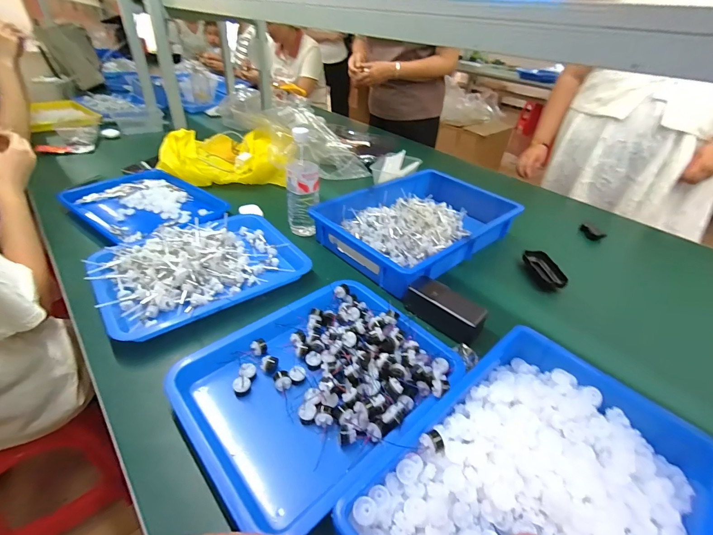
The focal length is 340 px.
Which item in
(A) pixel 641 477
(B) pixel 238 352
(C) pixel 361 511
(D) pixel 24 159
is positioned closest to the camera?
(C) pixel 361 511

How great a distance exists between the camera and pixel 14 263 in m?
0.610

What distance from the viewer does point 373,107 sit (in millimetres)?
1577

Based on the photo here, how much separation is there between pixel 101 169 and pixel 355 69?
0.993 meters

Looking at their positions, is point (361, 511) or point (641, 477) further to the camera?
point (641, 477)

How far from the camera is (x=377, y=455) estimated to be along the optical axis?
36.7cm

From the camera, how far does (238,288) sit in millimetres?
608

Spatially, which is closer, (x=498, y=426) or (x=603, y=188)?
(x=498, y=426)

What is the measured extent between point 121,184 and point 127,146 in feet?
1.629

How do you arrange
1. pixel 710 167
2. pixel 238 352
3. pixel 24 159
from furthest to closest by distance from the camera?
pixel 710 167 > pixel 24 159 > pixel 238 352

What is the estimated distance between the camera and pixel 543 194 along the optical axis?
1.157m

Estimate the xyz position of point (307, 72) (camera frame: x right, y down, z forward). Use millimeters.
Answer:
(-290, -1162, 2056)

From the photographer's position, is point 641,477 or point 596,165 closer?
point 641,477

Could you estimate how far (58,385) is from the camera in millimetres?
674

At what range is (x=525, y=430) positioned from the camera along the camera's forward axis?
39.3cm

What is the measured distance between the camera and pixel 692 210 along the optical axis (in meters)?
1.046

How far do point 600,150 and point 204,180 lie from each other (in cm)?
115.2

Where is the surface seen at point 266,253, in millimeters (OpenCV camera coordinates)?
(-188, -30, 720)

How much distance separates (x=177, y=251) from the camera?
2.024 feet

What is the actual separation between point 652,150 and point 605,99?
0.689ft

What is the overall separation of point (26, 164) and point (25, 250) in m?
0.175

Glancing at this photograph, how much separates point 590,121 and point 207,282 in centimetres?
115.7

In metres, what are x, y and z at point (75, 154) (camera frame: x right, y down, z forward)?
(-0.898, -0.360, 1.100)
